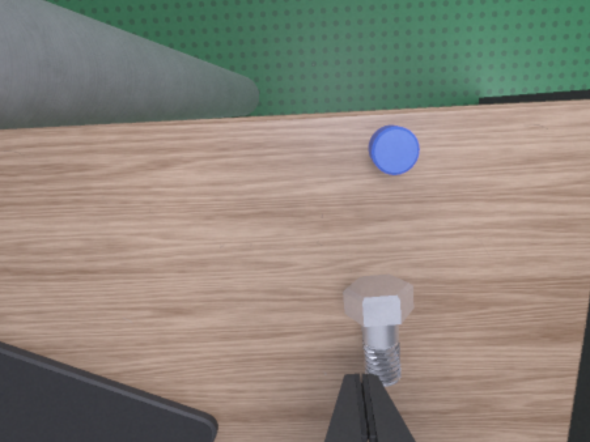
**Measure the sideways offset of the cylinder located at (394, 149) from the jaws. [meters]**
right 0.016

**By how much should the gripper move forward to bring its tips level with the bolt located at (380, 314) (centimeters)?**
3.7

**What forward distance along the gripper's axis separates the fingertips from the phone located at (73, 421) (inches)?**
2.4

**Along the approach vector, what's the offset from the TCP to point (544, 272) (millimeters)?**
67

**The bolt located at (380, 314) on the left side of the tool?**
No.

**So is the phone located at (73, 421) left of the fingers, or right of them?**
left

